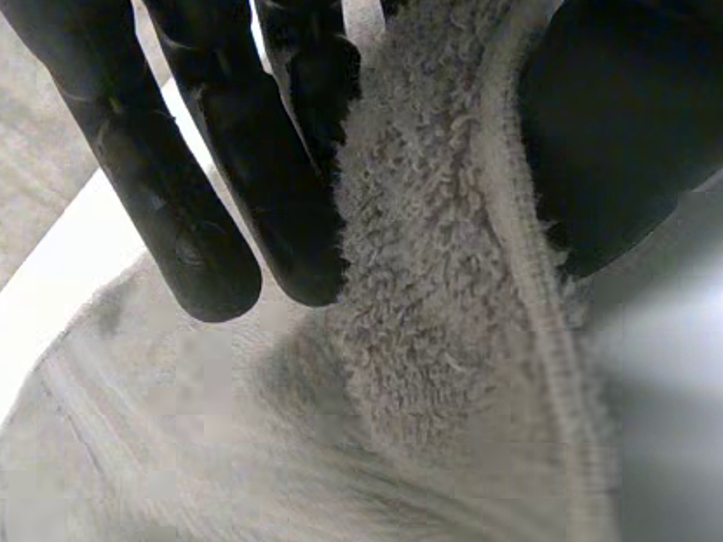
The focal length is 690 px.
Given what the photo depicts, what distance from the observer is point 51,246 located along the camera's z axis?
63.0 cm

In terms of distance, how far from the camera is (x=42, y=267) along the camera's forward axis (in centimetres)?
61.0

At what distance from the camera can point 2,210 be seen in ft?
2.091

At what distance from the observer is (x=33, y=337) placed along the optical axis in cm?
53.6

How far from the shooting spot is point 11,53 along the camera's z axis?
0.639 m

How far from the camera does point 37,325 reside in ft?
1.793

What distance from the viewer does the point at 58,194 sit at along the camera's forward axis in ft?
2.183

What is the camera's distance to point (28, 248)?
65.1 centimetres

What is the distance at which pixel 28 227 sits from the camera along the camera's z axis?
0.651m
